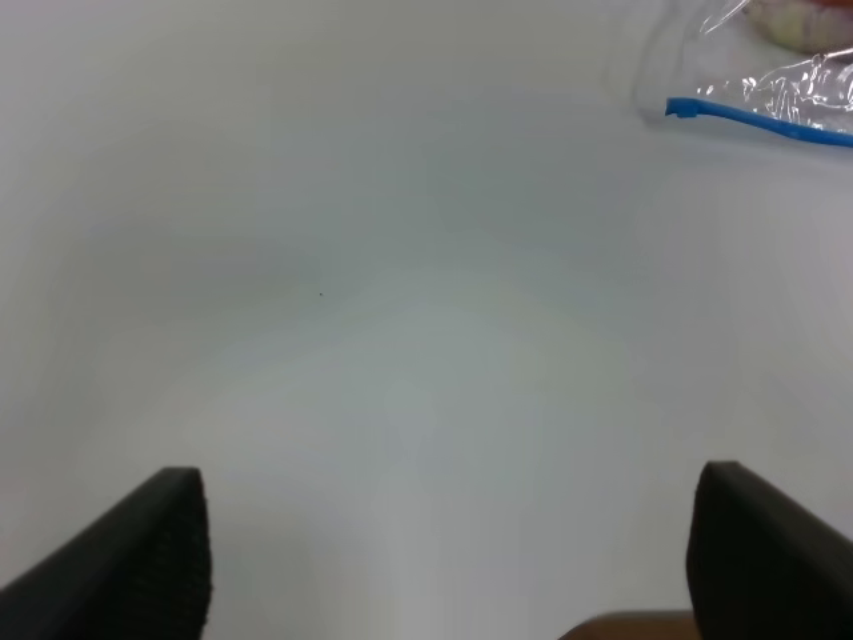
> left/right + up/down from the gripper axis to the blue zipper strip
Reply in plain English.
You'd go 5.7in right and 0.3in up.
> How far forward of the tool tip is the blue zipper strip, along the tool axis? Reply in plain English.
14.9in ahead.
